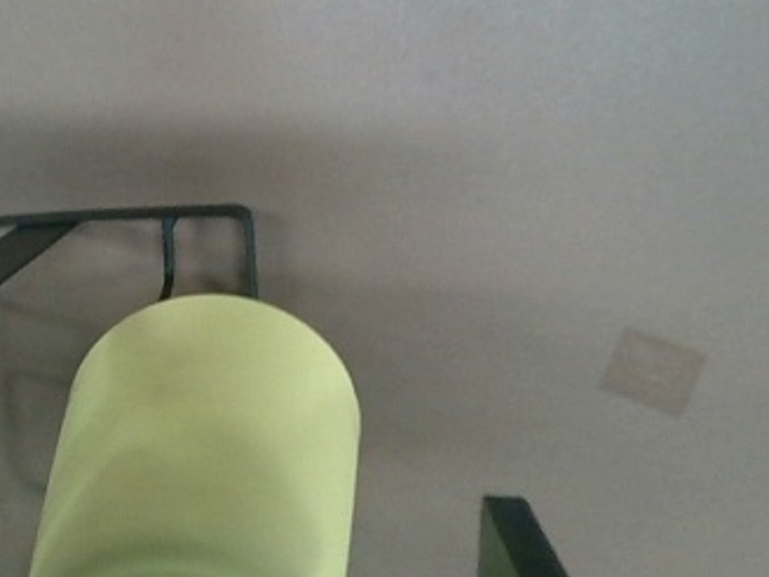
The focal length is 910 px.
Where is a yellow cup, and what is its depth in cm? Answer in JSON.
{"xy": [195, 535], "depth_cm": 16.4}
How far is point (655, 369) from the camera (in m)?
0.30
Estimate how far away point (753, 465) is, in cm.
30.5
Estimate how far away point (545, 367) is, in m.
0.30
